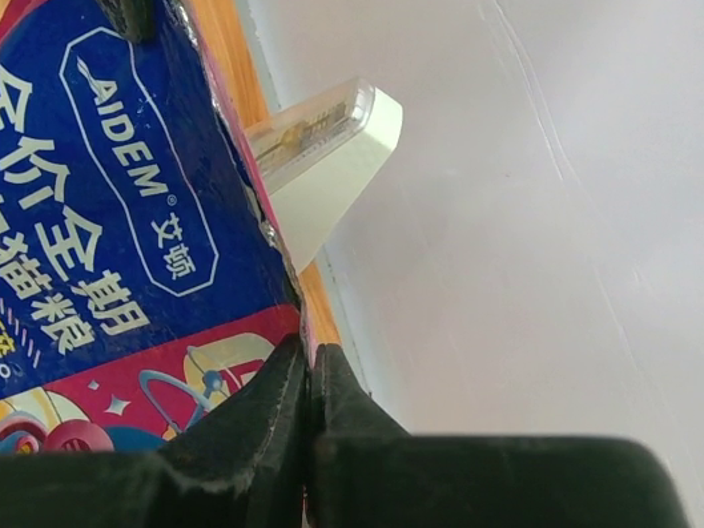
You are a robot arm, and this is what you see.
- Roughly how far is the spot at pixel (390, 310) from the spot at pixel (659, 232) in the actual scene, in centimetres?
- It's about 23.2 centimetres.
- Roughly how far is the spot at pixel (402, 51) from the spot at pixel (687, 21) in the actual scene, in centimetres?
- It's about 20.6 centimetres.
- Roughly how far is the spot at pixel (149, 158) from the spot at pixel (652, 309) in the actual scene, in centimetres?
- It's about 31.9 centimetres.
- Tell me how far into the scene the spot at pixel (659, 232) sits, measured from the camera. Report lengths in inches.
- It's roughly 13.6 inches from the lens.
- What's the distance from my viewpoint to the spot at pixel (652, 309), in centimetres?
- I'd say 35.1 centimetres.
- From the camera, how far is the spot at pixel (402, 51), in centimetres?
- 46.5 centimetres or so.
